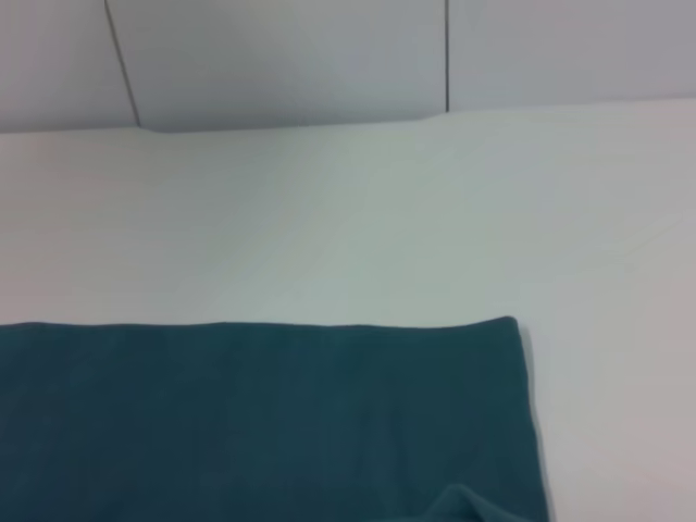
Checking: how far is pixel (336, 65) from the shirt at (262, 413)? 518 mm.
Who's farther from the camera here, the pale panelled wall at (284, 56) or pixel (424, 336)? The pale panelled wall at (284, 56).
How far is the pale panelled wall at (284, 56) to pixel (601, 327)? 526 mm.
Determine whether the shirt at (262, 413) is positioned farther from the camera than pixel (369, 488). Yes.
